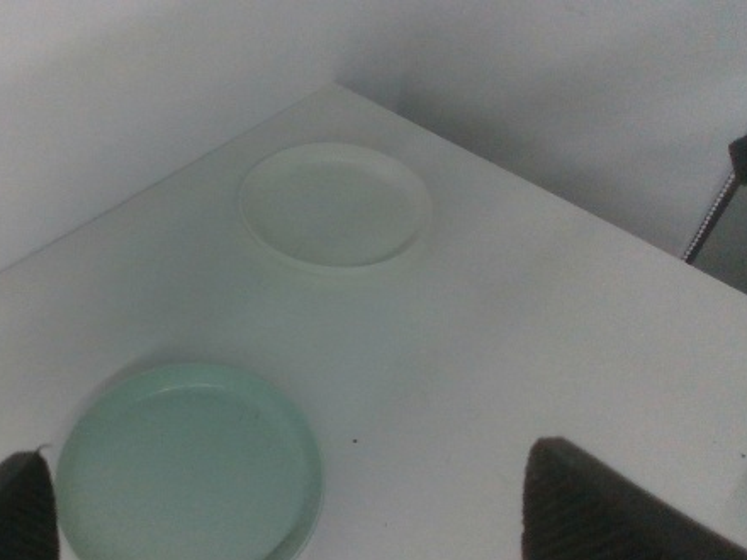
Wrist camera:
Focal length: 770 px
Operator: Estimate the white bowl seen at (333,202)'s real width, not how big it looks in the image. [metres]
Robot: 0.19 metres.
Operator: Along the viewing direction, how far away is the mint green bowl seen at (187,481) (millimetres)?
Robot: 571 millimetres.
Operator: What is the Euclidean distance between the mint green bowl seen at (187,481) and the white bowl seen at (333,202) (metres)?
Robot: 0.33 metres.
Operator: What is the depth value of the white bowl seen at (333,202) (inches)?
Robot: 30 inches.
